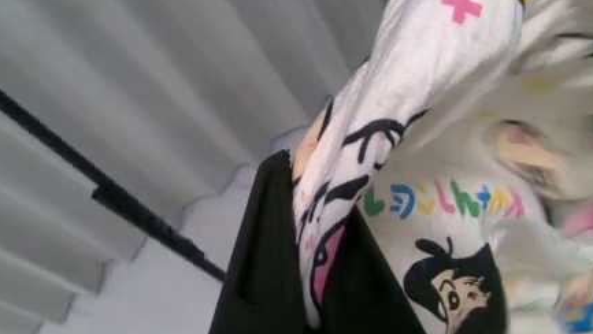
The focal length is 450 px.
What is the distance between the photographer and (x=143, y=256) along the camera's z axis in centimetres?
155.9

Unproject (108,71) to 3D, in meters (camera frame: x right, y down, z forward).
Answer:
(-0.510, -0.259, 1.165)

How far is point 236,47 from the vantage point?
51.36 inches

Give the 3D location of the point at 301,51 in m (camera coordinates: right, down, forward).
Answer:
(0.015, -0.367, 1.426)

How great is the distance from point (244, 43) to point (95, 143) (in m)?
0.54

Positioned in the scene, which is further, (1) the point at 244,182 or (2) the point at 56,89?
(1) the point at 244,182

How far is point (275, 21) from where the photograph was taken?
4.338ft

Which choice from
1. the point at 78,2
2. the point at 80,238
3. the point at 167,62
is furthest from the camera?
the point at 80,238

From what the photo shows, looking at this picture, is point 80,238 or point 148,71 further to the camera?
point 80,238

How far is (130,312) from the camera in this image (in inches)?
56.62

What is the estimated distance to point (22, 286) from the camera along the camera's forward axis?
142.1cm

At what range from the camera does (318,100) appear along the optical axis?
1.56m

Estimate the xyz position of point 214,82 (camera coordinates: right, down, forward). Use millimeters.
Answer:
(-252, -256, 1341)

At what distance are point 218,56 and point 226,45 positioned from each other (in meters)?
0.04

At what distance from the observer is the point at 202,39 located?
4.135 ft

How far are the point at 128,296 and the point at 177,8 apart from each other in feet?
3.18

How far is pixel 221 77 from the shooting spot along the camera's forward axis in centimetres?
135.6

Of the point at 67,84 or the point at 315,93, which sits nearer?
the point at 67,84

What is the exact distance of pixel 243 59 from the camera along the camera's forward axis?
1341 mm

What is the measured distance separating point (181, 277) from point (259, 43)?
2.603ft

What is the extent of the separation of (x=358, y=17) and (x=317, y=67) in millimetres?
202

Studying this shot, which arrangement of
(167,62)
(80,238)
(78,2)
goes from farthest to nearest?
(80,238), (167,62), (78,2)

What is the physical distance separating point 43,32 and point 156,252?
0.82 metres
